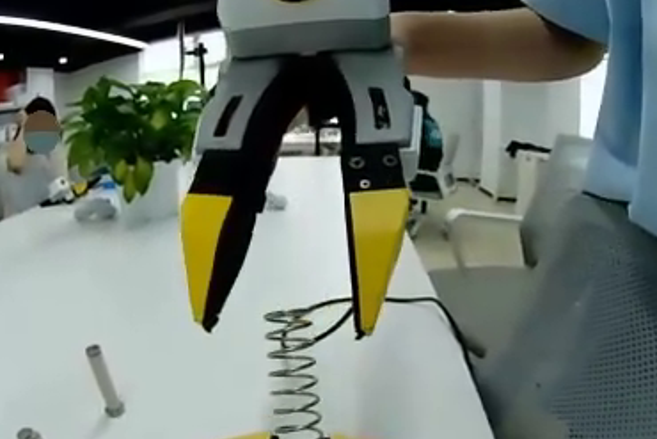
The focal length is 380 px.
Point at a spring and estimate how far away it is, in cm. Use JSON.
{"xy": [299, 432], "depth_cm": 23.2}
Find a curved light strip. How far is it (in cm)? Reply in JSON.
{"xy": [57, 29], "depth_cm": 349.4}
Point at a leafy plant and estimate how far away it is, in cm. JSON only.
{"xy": [128, 127], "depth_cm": 63.5}
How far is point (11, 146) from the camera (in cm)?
120.1
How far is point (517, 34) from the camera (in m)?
0.230
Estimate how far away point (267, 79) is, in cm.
15.6
